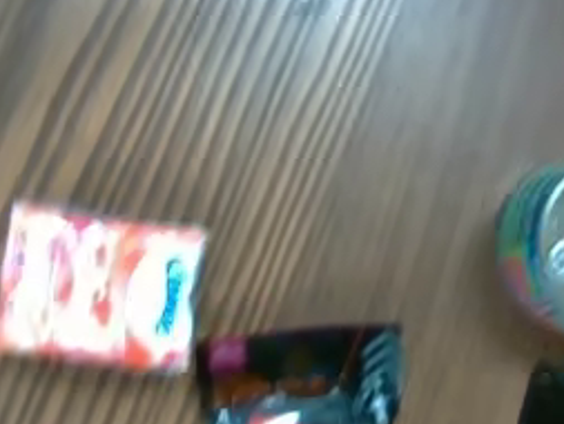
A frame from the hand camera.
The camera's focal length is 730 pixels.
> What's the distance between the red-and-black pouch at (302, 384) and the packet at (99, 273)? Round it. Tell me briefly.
About 9cm apart.
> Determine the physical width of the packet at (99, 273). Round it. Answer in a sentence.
That'd be about 7cm.
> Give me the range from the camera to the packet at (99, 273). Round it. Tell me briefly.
Depth: 26cm.
